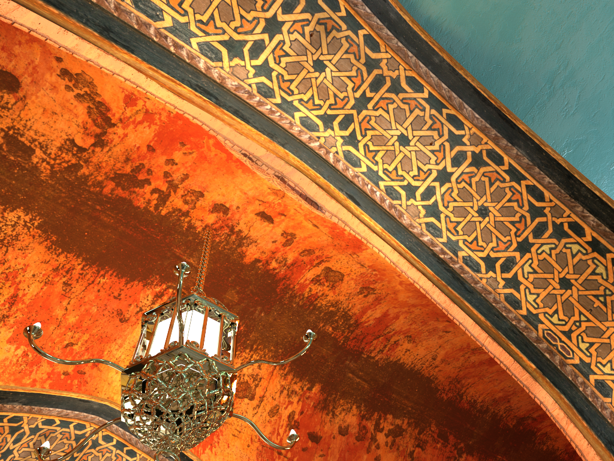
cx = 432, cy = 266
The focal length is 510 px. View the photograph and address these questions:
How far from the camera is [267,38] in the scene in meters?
2.68

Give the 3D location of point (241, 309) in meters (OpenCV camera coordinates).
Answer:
(-1.60, 0.36, 4.36)

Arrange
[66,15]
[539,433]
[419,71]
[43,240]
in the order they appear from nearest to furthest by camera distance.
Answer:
[66,15] < [419,71] < [43,240] < [539,433]

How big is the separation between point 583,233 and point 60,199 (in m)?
3.61

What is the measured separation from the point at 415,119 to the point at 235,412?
2.72 m

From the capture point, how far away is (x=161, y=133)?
3477mm

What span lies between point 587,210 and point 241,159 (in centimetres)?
223

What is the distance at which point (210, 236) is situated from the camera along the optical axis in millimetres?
3758

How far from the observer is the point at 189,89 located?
2611 mm

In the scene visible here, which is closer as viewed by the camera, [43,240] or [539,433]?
[43,240]

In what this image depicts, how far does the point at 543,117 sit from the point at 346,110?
4.65ft

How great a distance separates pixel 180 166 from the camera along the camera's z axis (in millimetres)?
3696

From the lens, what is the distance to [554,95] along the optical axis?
11.8 feet

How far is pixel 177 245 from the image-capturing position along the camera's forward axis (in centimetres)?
402

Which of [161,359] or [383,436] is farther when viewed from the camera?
[383,436]

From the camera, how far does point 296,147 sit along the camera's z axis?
315cm

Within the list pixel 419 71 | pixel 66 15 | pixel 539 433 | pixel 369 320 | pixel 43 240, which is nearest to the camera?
pixel 66 15

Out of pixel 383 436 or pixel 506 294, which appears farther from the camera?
pixel 383 436

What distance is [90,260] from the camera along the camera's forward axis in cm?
373

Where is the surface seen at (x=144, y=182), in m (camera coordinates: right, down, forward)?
(-2.11, -0.62, 3.76)

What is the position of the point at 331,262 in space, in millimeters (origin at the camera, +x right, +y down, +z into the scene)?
(-848, -39, 4379)

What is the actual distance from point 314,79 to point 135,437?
9.06ft

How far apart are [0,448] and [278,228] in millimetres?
2282
